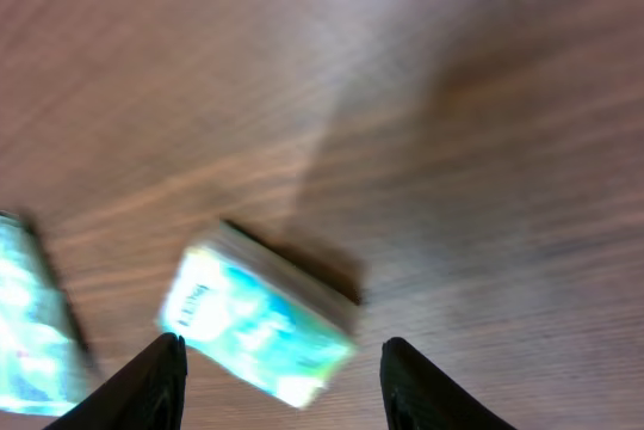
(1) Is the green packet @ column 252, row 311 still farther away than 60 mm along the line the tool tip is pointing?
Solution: no
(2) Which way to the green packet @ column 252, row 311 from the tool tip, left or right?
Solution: left
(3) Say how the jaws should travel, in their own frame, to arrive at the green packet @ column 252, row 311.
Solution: left 16 mm / down 25 mm / forward 48 mm
